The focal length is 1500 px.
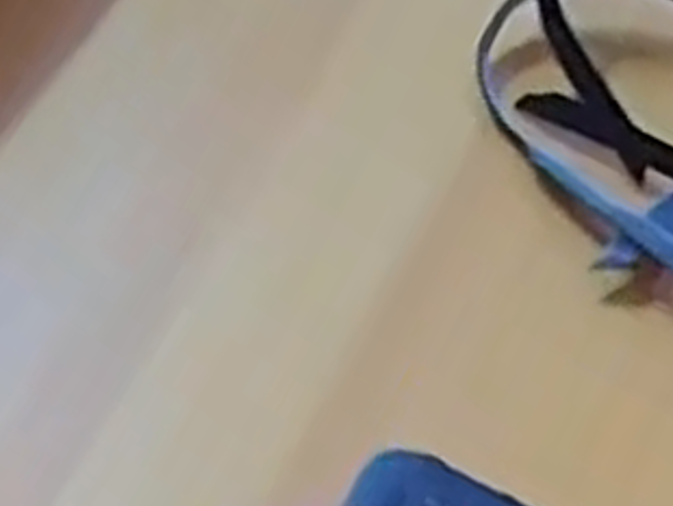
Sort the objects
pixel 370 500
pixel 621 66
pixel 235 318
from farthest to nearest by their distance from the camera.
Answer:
1. pixel 235 318
2. pixel 621 66
3. pixel 370 500

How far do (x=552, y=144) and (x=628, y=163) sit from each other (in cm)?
2.2

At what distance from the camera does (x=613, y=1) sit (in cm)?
45.7

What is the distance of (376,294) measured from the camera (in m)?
0.535

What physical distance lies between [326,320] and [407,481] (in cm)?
16.1

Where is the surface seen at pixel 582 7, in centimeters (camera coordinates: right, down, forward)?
(7.4, -7.4, 46.0)

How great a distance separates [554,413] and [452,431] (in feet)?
0.121

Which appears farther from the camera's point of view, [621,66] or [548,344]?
[548,344]

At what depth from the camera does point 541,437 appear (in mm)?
548

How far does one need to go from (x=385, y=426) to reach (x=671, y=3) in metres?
0.178

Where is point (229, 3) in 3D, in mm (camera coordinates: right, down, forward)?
(-37, -87, 520)

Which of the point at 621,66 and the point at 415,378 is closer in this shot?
the point at 621,66

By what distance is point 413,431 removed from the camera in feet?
1.769

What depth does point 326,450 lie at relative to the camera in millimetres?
529

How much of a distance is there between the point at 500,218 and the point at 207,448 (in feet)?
0.425

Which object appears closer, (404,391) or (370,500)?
(370,500)

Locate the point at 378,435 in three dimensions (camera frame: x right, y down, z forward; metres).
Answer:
(0.015, 0.064, 0.535)

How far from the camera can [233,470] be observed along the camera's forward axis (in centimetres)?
51.5

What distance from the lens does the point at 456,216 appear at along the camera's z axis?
20.92 inches

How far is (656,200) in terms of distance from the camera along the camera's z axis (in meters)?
0.428

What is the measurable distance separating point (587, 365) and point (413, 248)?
7.5 cm

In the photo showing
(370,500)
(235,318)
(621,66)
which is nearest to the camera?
(370,500)

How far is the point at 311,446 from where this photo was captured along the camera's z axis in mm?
527
